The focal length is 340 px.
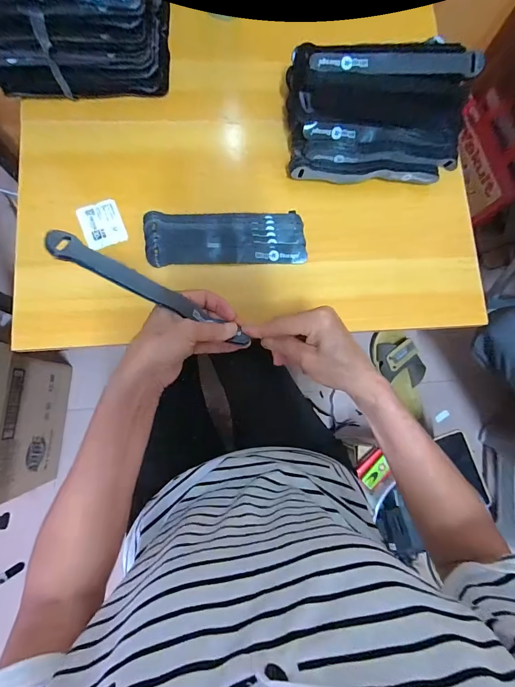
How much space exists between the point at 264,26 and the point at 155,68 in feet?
1.015

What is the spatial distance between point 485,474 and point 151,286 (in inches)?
40.35

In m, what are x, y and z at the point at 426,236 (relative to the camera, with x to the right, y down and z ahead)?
(0.233, -0.147, 0.467)

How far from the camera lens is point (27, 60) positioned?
1.301ft

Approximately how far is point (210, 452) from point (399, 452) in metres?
0.333

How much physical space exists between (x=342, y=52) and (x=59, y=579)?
59.3 centimetres

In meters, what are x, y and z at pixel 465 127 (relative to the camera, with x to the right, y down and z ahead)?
(0.486, -0.505, 0.794)

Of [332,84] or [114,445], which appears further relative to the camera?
[332,84]

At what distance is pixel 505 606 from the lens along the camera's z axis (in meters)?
0.247

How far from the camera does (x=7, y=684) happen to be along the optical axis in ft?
0.658

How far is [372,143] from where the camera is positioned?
1.424 ft

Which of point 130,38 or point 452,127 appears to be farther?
point 452,127

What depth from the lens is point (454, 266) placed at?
458mm

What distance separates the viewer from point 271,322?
32.6 centimetres

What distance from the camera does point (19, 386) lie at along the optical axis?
0.679m

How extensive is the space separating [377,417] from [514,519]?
2.751 feet

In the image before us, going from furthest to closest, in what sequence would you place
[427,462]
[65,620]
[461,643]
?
[427,462] > [65,620] > [461,643]

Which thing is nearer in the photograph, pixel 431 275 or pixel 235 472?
pixel 235 472

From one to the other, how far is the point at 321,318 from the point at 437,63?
349 millimetres

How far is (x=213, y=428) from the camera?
568 mm

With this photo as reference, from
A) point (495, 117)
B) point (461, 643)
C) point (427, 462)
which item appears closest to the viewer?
point (461, 643)

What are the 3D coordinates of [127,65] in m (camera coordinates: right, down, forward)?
(-0.158, -0.336, 0.410)

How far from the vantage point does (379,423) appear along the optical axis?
32.2cm
